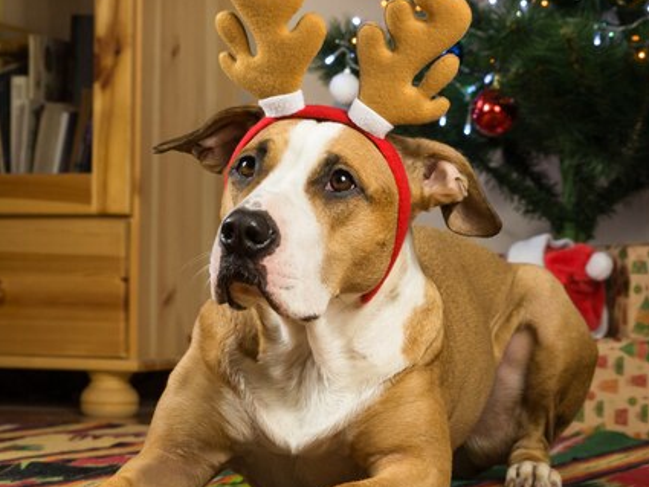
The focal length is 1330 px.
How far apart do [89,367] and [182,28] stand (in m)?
0.85

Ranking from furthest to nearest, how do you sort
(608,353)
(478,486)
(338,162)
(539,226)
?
1. (539,226)
2. (608,353)
3. (478,486)
4. (338,162)

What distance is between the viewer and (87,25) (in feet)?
10.1

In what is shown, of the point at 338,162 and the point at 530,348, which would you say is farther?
the point at 530,348

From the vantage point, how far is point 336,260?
58.2 inches

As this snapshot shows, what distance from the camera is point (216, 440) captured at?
63.7 inches

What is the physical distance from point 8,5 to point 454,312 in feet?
5.76

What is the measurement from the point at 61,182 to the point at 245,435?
1585mm

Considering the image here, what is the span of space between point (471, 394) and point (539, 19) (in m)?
1.19

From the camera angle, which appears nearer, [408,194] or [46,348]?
[408,194]

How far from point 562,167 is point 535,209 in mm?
130

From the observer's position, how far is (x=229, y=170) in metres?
1.58

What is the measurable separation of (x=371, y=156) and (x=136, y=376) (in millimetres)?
2175

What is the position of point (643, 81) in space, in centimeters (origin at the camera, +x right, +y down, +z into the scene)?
(68, -35, 283)

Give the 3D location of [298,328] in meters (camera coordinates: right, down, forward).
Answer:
(-0.03, 0.10, 1.57)

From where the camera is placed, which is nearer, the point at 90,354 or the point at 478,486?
the point at 478,486

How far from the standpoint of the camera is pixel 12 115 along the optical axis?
3.19 metres

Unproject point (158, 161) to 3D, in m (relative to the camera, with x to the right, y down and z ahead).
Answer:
(-0.39, -0.20, 3.16)

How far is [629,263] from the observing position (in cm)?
294

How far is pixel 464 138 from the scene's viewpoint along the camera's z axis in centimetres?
315

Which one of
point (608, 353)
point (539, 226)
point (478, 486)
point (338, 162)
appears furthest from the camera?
point (539, 226)

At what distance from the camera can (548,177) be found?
11.2ft

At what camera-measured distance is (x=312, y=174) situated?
1490mm
